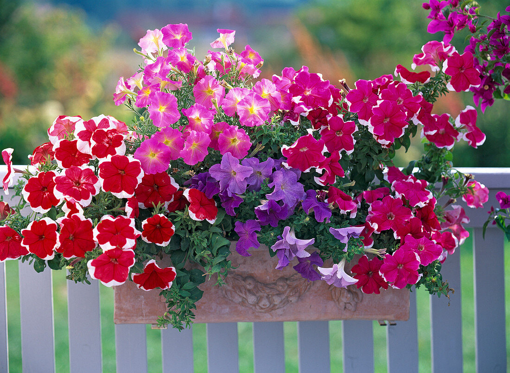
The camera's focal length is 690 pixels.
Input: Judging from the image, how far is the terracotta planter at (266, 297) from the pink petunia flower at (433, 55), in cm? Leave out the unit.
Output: 52.1
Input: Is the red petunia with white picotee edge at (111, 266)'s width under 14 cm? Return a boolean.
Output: true
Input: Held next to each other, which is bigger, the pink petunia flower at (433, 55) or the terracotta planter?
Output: terracotta planter
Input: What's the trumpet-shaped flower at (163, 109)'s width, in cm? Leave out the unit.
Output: 5.7
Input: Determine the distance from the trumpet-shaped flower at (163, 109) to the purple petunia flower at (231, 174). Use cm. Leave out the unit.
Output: 15.1
